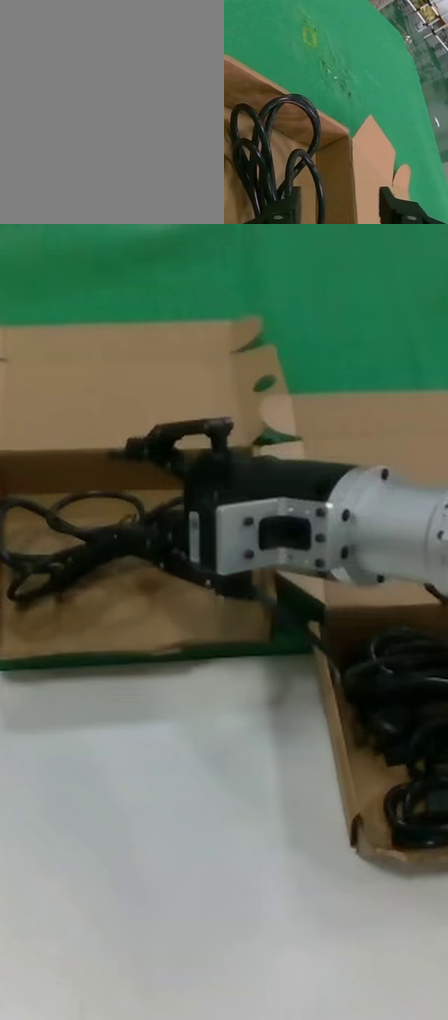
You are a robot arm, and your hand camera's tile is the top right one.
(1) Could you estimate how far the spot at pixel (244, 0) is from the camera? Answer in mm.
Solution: 391 mm
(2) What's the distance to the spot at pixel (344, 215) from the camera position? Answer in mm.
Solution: 323 mm
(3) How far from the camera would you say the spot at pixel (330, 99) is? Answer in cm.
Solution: 45.7 cm
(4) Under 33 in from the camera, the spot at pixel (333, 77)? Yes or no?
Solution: yes
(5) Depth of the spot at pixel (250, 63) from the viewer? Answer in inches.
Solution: 13.9 in
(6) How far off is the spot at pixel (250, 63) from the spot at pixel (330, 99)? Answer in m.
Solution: 0.144 m
